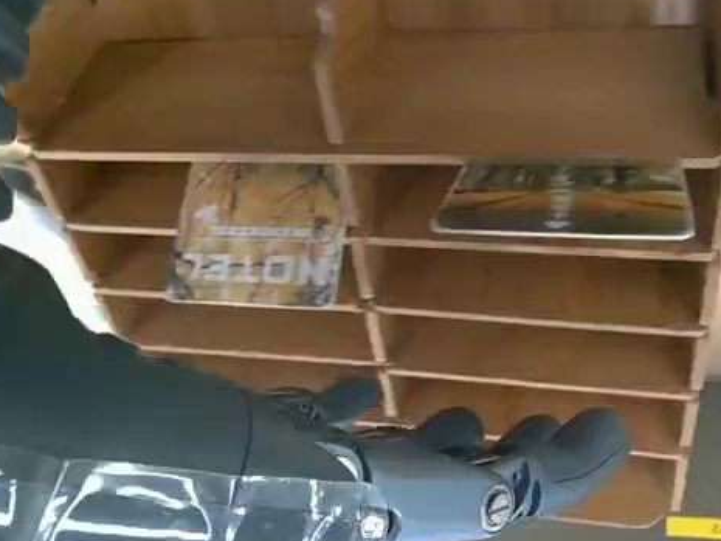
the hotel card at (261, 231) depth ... 20 centimetres
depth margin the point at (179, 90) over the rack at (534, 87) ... 4 centimetres
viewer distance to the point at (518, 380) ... 20 centimetres
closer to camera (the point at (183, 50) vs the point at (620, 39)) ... The point at (620, 39)
